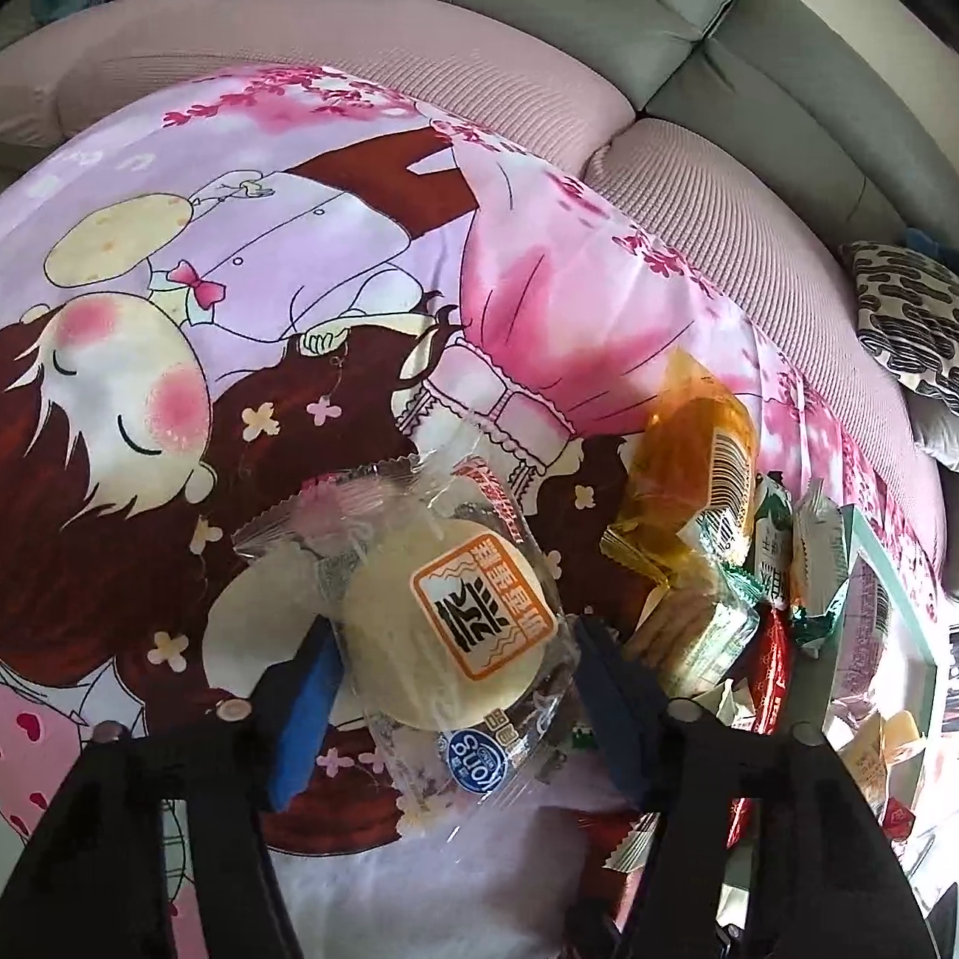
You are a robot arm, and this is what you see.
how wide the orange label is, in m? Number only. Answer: 0.023
